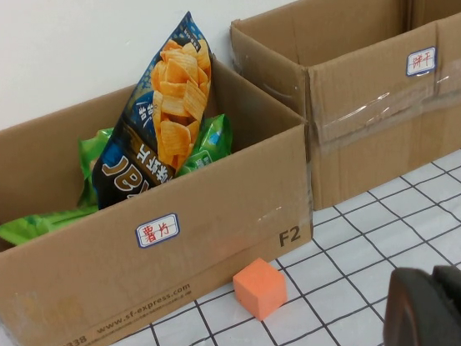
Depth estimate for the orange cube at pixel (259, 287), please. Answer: ~468 mm
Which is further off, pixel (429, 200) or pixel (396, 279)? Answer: Pixel (429, 200)
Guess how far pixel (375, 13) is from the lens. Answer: ~681 mm
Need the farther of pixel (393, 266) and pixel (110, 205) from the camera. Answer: Pixel (393, 266)
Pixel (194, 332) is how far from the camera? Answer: ~479 mm
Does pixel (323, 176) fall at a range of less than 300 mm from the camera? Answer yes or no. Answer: No
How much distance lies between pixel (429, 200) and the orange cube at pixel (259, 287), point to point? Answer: ~239 mm
